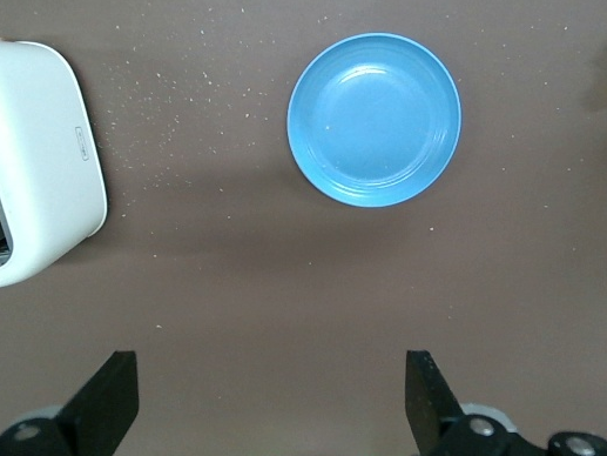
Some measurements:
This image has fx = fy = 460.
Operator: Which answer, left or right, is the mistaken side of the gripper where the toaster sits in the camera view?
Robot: right
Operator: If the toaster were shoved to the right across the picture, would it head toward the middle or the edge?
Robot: the middle
